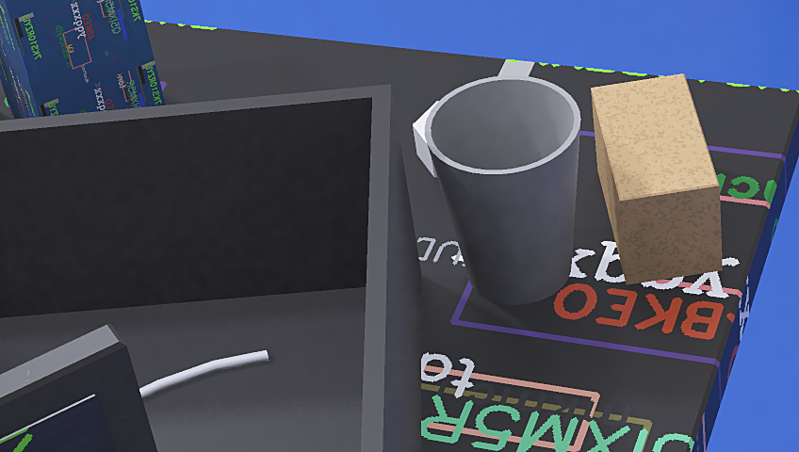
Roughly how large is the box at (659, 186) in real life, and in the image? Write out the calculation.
Actual span ≈ 10.2 cm
Endpoints: (643, 80), (673, 277)
Span in the image = √((673 − 643)² + (277 − 80)²) = 199 px
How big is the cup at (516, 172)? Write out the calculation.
Actual span ≈ 10.9 cm
Endpoints: (487, 78), (554, 292)
Span in the image = √((554 − 487)² + (292 − 78)²) = 224 px
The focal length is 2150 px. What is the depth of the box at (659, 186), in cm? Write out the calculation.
Depth = focal length × actual span / span in the image = 2150 × 10.2 / 199 = 110.2 cm
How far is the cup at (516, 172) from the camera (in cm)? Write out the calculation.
Depth = focal length × actual span / span in the image = 2150 × 10.9 / 224 = 104.6 cm
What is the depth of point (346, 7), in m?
2.693
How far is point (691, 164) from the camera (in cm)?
101.6
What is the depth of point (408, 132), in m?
1.151
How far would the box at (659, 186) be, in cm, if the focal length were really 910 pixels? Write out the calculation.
Depth = focal length × actual span / span in the image = 910 × 10.2 / 199 = 46.6 cm
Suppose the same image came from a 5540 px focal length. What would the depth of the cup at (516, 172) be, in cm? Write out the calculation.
Depth = focal length × actual span / span in the image = 5540 × 10.9 / 224 = 269.6 cm
